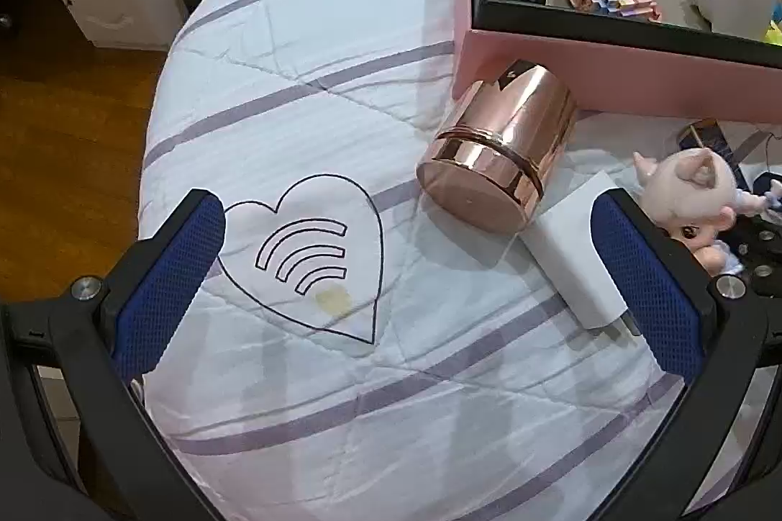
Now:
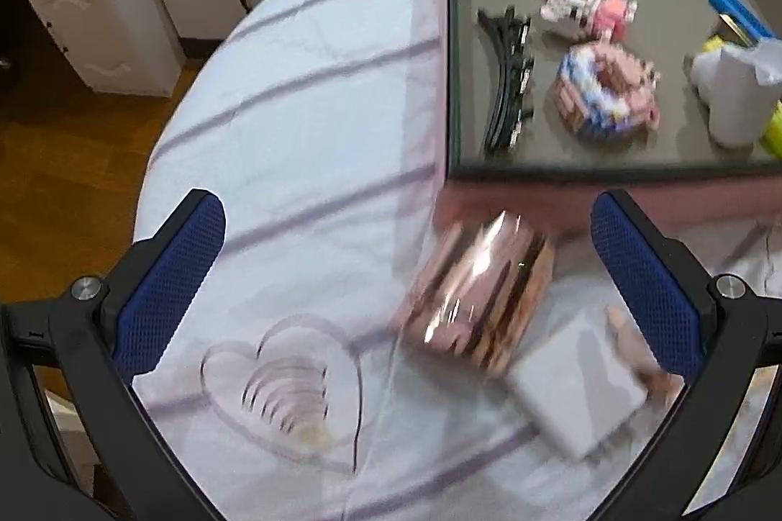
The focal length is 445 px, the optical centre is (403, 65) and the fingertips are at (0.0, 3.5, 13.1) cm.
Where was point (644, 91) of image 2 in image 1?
out of view
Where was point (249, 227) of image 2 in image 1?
[273, 91]
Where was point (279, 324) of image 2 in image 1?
[299, 181]
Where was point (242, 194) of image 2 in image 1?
[268, 62]
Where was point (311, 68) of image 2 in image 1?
out of view
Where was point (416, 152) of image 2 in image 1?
[437, 31]
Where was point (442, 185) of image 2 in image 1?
[463, 45]
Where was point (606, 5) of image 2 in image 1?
out of view
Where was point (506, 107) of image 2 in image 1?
out of view
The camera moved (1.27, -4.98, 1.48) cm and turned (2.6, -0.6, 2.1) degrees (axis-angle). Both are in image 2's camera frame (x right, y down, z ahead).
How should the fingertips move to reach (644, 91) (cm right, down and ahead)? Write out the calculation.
Match in image 1: out of view, so can't triangulate
Estimated depth ≈ 20.2 cm
Right of the camera ≈ 12.2 cm
Down from the camera ≈ 1.4 cm
Offset = (right, down, depth) - fingertips = (12.2, 1.4, 20.2) - (0.0, 3.5, 13.1) = (12.2, -2.1, 7.1) cm
Would closing now pinch that exact spot? no
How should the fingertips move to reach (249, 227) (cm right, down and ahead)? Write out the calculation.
Match in image 1: (273, 91)
Lens distortion: too large to triangulate
Estimated depth ≈ 18.0 cm
Right of the camera ≈ -6.9 cm
Down from the camera ≈ 7.2 cm
Offset = (right, down, depth) - fingertips = (-6.9, 7.2, 18.0) - (0.0, 3.5, 13.1) = (-6.9, 3.7, 4.9) cm
Would closing now pinch that exact spot? no
